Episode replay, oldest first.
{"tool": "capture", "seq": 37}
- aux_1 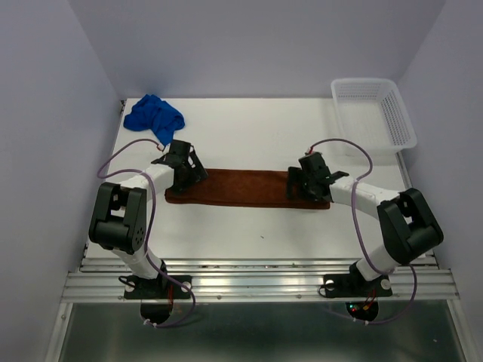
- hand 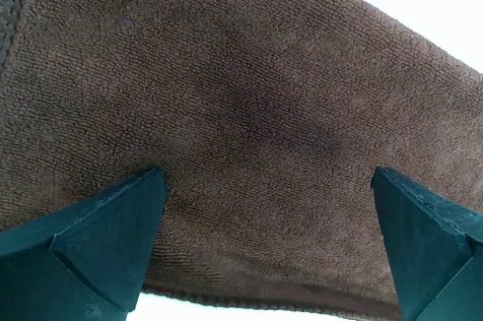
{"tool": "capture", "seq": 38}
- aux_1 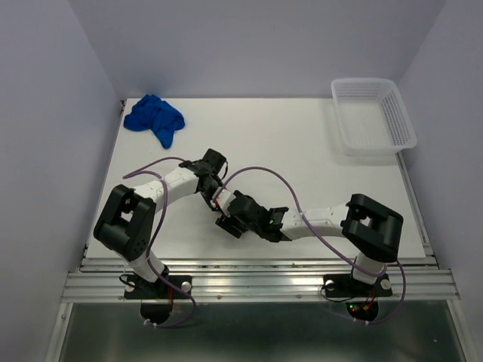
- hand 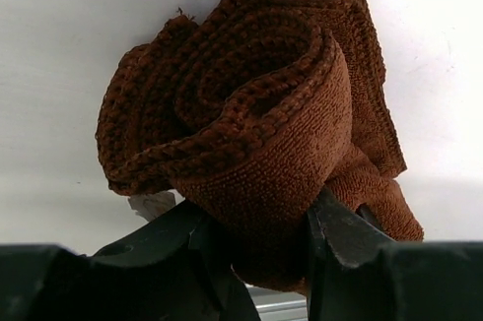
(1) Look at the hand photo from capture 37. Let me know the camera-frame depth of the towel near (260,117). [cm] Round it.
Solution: It's 15 cm away.
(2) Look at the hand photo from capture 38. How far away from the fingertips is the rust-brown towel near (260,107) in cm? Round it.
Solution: 6 cm, roughly.
